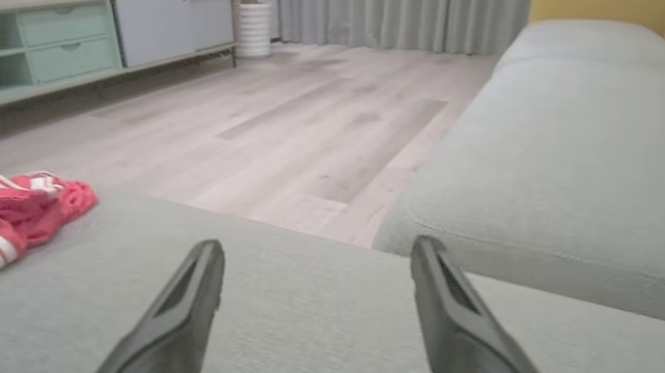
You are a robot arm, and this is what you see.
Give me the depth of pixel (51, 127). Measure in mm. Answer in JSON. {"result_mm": 1996}
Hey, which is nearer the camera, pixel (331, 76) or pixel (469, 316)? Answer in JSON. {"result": "pixel (469, 316)"}
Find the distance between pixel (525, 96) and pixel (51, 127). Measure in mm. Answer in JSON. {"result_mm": 1923}
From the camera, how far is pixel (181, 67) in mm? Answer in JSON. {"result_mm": 3109}
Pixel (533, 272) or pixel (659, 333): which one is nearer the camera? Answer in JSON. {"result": "pixel (659, 333)"}
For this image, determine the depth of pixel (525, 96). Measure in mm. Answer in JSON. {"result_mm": 970}
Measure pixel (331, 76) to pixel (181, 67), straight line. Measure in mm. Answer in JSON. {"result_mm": 1035}
